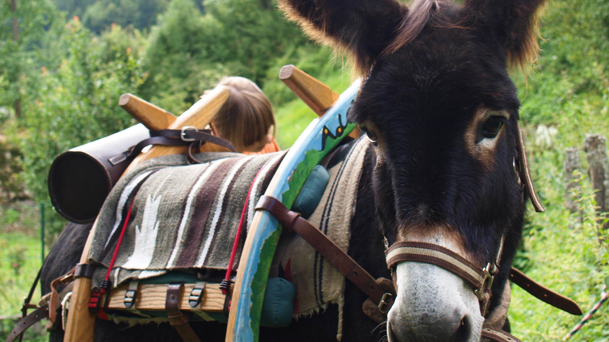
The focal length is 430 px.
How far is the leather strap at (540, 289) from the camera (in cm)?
199.0
